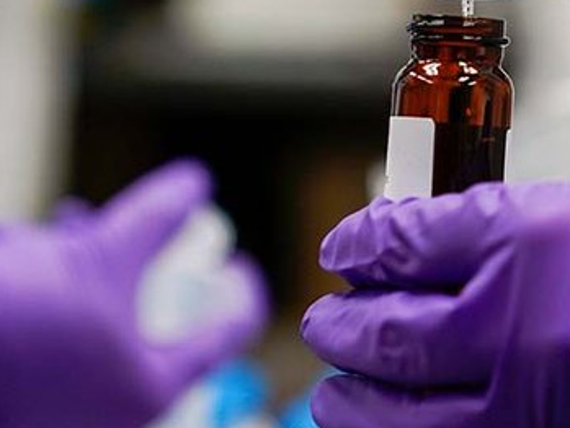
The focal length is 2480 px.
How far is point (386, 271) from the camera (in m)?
0.64
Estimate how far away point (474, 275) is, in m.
0.63
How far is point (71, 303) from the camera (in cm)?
85.9
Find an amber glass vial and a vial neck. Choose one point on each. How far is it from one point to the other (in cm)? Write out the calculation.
Amber glass vial: pixel (449, 107), depth ≈ 65.8 cm
Vial neck: pixel (458, 40), depth ≈ 65.0 cm
Difference across the image ≈ 1.8 cm
Depth difference = 65.8 − 65.0 = 0.8 cm
Straight-line distance = √(difference across the image² + depth difference²) = √(1.8² + 0.8²) = 2.0 cm
